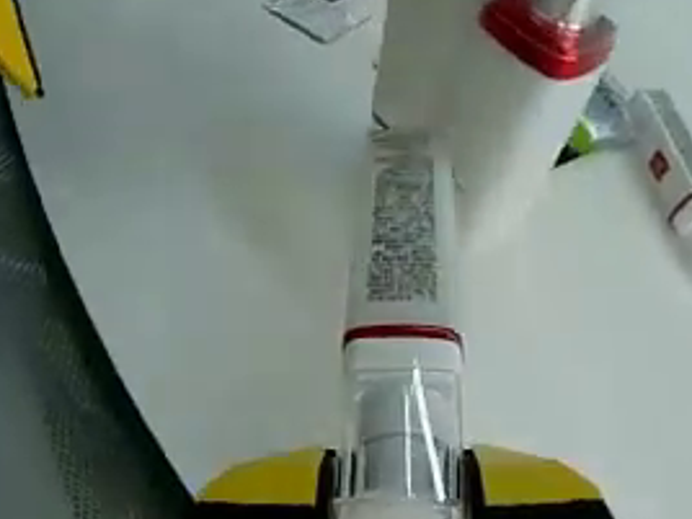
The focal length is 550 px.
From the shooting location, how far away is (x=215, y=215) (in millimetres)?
256

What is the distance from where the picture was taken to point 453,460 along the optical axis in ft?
0.369

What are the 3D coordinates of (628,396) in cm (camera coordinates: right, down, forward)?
(12.8, 6.6, 22.3)

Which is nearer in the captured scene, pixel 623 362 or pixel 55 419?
pixel 55 419

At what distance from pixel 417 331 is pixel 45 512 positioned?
15.8 cm

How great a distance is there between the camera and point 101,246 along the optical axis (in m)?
0.242

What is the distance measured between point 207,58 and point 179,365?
191 mm

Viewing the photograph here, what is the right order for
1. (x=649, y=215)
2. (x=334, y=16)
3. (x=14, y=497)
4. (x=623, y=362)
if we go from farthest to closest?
1. (x=334, y=16)
2. (x=649, y=215)
3. (x=623, y=362)
4. (x=14, y=497)

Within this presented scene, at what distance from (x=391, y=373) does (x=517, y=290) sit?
0.469 ft

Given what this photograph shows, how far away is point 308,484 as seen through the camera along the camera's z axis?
0.094m

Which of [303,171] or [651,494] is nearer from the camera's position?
[651,494]

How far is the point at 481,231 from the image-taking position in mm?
227

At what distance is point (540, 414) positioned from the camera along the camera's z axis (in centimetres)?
21.7

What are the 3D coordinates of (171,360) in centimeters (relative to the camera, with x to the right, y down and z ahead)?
(-7.3, 4.3, 21.9)

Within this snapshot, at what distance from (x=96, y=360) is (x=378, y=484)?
16.6 centimetres

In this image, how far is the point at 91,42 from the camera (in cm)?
31.4

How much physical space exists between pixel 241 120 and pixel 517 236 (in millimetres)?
159

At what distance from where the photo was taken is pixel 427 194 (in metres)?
0.156

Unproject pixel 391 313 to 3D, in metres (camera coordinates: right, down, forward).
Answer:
(0.011, 0.013, 0.131)

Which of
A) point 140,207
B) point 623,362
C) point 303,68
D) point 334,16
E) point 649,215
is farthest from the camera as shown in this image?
point 334,16

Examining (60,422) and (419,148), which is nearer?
(419,148)

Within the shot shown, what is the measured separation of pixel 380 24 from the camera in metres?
0.340

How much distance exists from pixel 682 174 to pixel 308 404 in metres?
0.231
